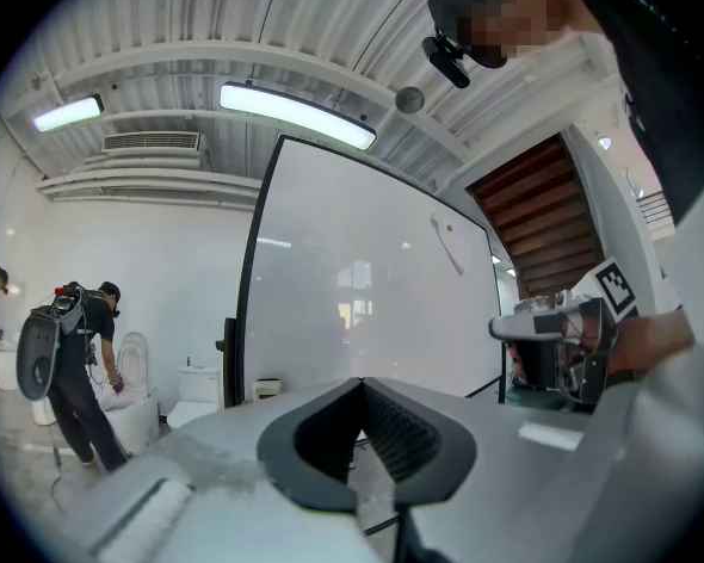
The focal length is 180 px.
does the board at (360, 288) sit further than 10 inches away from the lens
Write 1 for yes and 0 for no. 1
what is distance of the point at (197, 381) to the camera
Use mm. 1247 millimeters
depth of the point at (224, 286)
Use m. 1.76 meters
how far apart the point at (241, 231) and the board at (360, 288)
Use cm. 212 centimeters
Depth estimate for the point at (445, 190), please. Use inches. 73 inches
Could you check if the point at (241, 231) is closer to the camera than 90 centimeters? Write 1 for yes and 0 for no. 0
